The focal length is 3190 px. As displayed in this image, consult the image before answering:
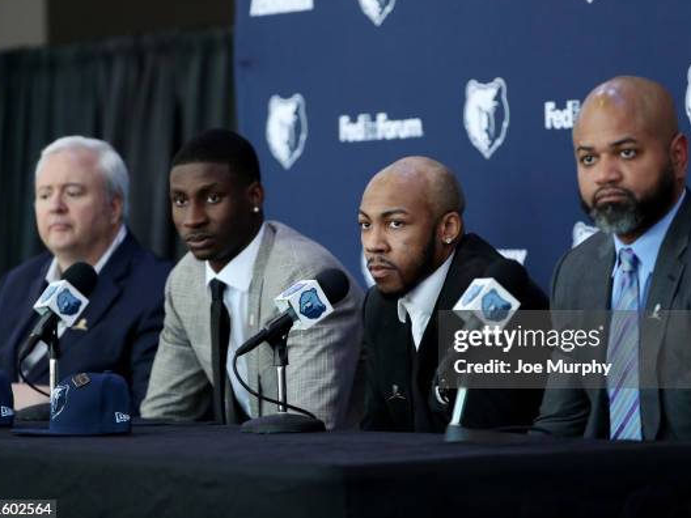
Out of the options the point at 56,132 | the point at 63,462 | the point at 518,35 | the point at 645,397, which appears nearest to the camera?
the point at 63,462

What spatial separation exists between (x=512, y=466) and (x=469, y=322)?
0.75 metres

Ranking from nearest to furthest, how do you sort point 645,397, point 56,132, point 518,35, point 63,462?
point 63,462 < point 645,397 < point 518,35 < point 56,132

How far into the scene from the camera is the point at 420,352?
25.6 feet

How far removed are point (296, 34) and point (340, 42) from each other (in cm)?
32

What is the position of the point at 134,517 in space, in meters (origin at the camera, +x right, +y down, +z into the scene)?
(-0.35, 0.43, 5.27)

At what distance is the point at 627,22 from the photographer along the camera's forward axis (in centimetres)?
821

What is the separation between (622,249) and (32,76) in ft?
25.7

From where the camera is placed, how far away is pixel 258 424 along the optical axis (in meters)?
6.32

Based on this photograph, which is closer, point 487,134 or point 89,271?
point 89,271

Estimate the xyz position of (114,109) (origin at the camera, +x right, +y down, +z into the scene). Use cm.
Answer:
(-100, -65, 1376)

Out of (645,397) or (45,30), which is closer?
(645,397)

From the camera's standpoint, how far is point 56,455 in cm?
562

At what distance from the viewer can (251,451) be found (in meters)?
5.29

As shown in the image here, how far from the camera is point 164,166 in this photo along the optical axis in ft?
43.3

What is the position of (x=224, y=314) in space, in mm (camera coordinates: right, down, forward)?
(-326, 150, 8580)

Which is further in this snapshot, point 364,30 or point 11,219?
point 11,219

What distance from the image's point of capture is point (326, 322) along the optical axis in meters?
8.32

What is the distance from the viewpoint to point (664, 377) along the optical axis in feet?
22.1

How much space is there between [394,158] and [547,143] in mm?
887

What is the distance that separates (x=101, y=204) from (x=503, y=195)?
1.90 m

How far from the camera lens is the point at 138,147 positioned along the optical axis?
13498mm

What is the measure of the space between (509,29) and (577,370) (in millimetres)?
1909
